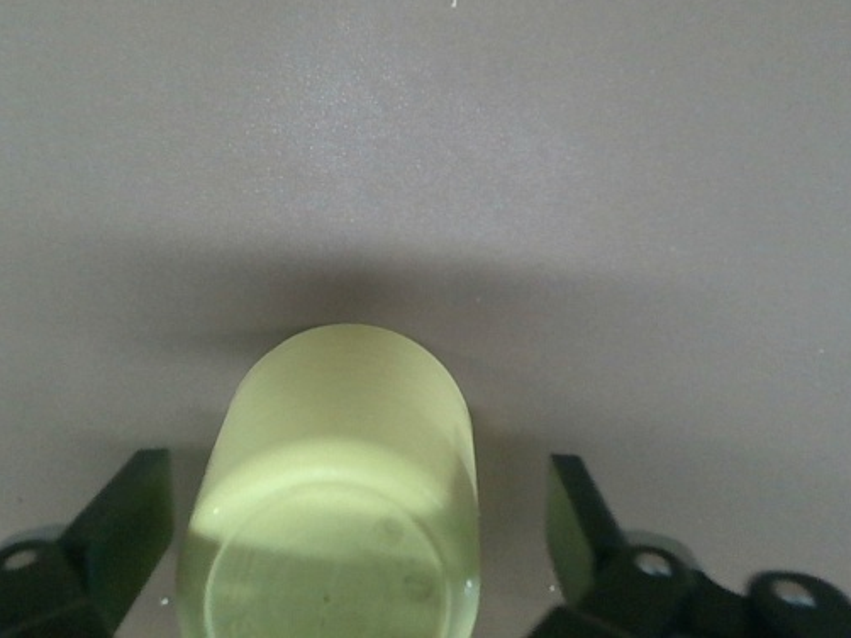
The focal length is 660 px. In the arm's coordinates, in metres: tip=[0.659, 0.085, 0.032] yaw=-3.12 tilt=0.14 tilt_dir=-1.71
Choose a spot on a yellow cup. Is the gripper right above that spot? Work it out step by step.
Yellow cup: at (334, 518)
Where the gripper would land: (366, 472)
Offset right in the image ≈ -0.004 m
Offset up in the image ≈ 0.008 m (measured parallel to the ground, though from here the point appears below the landing spot)
Image right, in the arm's axes = (cos(yaw), sin(yaw)) = (cos(-3.12), sin(-3.12)) = (-1.000, -0.022)
Image up, in the arm's axes = (-sin(yaw), cos(yaw)) = (0.022, -1.000)
Move = offset right · image right + offset up · image up = -0.004 · (-1.000, -0.022) + 0.008 · (0.022, -1.000) = (0.004, -0.008) m
New position = tip + move = (0.659, 0.085) + (0.004, -0.008) = (0.663, 0.077) m
Length of the move = √(0.004² + (-0.008)²) = 0.009 m
Lined up (within 0.02 m)? 0.009 < 0.02, so yes
